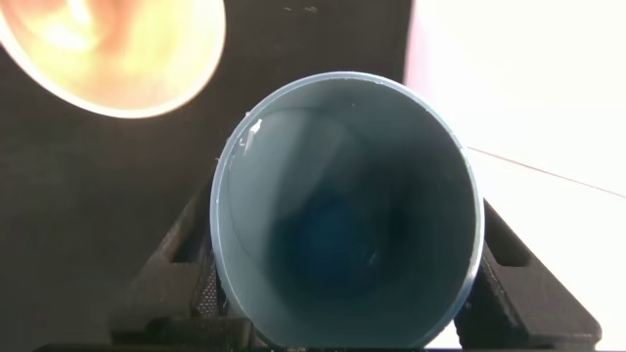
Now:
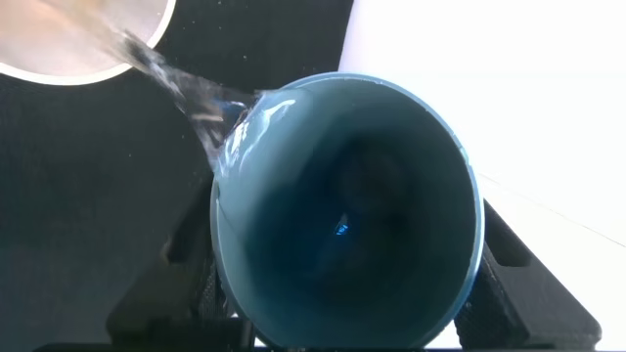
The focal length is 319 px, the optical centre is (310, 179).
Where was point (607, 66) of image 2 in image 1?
out of view
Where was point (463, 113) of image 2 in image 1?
[555, 118]
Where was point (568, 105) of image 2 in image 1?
out of view
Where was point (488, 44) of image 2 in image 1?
[575, 36]
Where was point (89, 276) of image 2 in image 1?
hidden
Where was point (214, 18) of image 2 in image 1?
[274, 59]
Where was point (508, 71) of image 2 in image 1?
[609, 61]
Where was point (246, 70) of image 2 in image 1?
hidden
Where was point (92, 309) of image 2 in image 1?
hidden
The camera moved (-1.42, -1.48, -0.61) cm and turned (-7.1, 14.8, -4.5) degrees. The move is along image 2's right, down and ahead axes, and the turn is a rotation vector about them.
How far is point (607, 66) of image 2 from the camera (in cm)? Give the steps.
In image 1: out of view, so can't triangulate
Estimated depth ≈ 37.5 cm
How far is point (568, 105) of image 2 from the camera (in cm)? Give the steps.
In image 1: out of view, so can't triangulate
Estimated depth ≈ 40.6 cm
